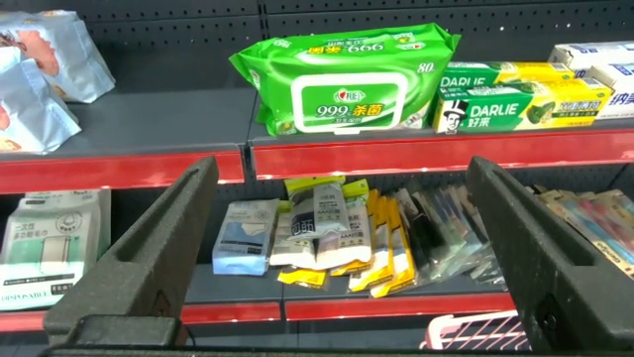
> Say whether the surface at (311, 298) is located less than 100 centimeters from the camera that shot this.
Yep
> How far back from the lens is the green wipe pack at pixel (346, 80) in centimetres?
About 31.3 centimeters
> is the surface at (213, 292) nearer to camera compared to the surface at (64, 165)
Nope
